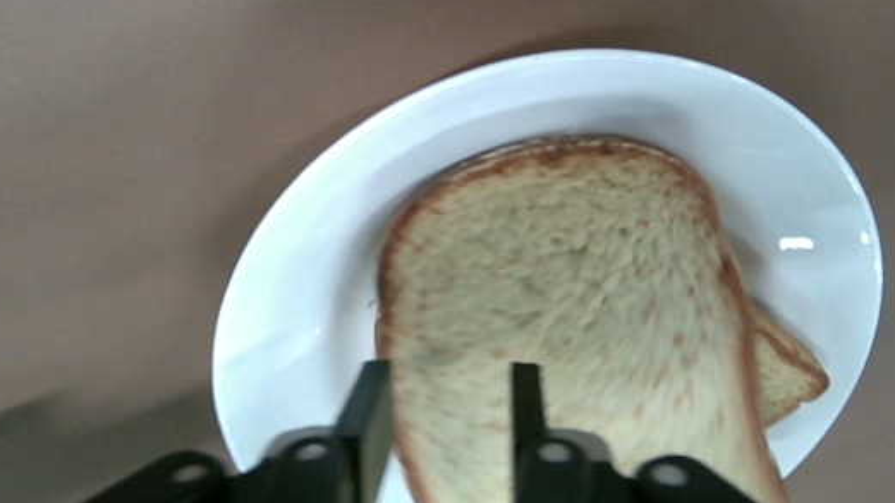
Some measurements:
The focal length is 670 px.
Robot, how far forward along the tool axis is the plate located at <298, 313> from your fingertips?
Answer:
Approximately 0.044 metres.
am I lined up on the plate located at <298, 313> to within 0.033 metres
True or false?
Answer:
False.
